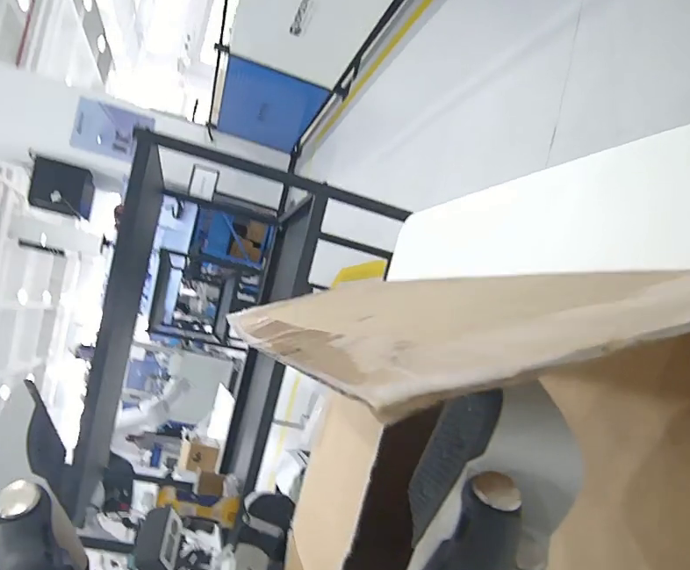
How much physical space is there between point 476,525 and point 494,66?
6.993ft

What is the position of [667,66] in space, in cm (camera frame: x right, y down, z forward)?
(76.8, -51.5, 118.8)

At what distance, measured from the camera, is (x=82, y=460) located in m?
0.663

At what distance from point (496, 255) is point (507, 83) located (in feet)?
5.100

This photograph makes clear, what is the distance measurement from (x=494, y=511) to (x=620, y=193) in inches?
14.52

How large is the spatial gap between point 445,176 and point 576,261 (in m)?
1.693

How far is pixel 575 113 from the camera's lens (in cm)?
143.9

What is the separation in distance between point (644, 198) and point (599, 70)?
50.34 inches

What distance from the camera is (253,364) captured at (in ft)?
3.473

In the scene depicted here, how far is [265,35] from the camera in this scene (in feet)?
10.708

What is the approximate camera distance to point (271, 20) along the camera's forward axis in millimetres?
3130

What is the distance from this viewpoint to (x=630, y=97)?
1.267m

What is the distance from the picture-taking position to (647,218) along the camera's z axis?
13.65 inches

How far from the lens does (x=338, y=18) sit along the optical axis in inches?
121.35

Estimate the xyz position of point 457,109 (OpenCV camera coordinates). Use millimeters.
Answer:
(483, -744, 2108)

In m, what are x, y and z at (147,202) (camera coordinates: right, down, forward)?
(-0.399, -0.155, 0.832)

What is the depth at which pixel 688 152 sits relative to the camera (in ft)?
1.087
